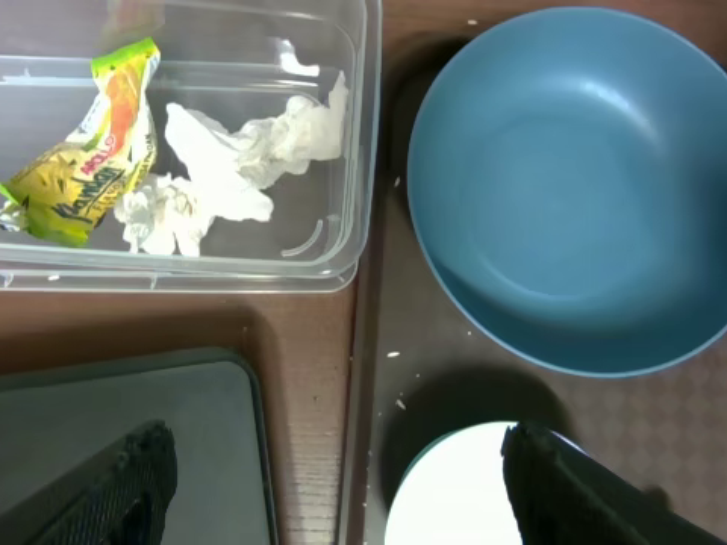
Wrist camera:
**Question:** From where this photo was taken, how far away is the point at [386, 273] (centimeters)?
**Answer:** about 29.7 centimeters

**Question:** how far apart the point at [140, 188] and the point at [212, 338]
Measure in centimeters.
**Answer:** about 9.6 centimeters

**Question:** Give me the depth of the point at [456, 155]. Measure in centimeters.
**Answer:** about 30.3 centimeters

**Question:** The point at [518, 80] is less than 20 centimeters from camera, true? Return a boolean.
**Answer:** false

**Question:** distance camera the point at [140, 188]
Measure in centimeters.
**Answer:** about 24.3 centimeters

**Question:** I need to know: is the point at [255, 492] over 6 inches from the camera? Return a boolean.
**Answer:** true

